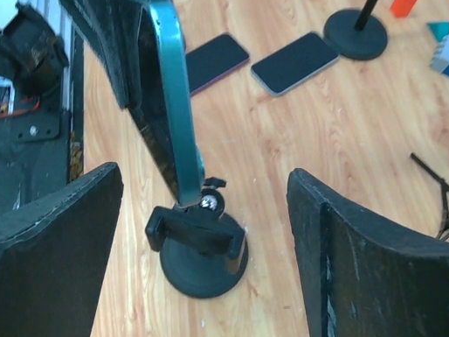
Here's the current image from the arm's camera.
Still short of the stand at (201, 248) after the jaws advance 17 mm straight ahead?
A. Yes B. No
A
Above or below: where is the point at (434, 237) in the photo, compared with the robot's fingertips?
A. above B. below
B
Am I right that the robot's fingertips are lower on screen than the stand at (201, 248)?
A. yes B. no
B
